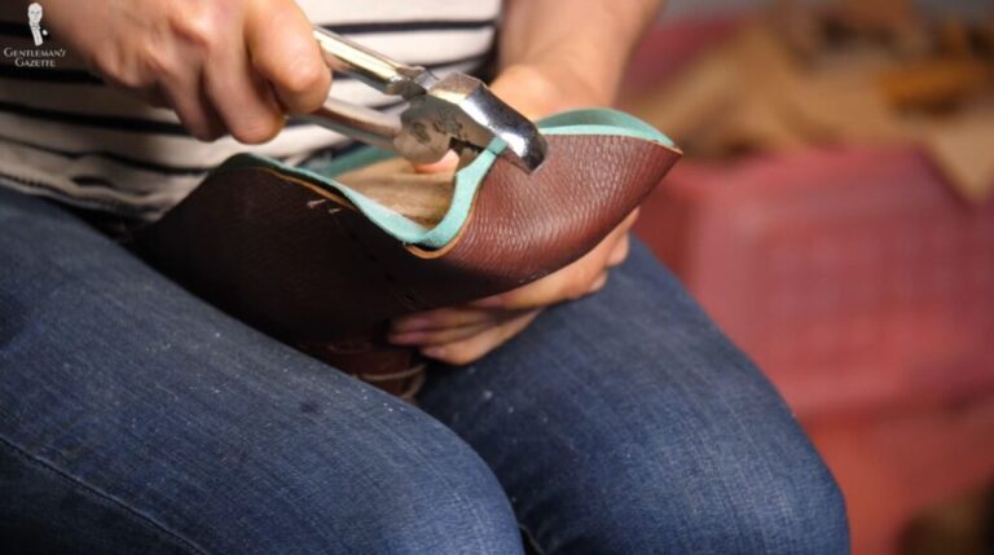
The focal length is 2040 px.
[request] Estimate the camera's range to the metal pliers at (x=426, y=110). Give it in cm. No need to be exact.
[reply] 97 cm from the camera.
